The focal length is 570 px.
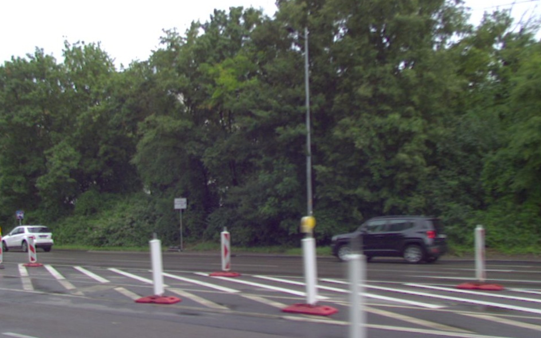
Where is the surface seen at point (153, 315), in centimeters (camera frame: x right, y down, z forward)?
(-208, 254, 984)

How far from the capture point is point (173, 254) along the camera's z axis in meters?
32.1

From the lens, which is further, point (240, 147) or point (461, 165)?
point (240, 147)

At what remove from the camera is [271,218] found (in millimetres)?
27320

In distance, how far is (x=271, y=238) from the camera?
29123 mm

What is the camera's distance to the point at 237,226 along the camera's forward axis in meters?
31.5

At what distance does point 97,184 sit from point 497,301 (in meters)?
40.6

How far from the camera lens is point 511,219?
23185 mm

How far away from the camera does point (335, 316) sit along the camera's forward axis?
936 cm

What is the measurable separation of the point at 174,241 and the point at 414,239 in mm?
17829

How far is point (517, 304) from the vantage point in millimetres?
10187

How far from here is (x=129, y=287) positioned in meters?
14.1

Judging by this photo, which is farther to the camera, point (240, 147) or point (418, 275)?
point (240, 147)

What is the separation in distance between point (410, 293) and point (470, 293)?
114cm

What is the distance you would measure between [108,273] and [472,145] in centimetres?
1583

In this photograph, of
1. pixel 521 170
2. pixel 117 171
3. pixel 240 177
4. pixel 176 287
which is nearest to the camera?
pixel 176 287

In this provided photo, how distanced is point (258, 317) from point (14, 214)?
44041 mm

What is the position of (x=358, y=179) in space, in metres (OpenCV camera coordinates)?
(3.95, 0.51, 26.93)

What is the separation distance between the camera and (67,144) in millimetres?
43861

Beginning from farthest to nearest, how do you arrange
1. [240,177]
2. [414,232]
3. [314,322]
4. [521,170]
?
[240,177]
[521,170]
[414,232]
[314,322]

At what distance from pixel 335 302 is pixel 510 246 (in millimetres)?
14214

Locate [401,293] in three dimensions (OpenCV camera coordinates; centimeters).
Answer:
(259, 244, 1170)

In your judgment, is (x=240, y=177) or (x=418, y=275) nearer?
(x=418, y=275)
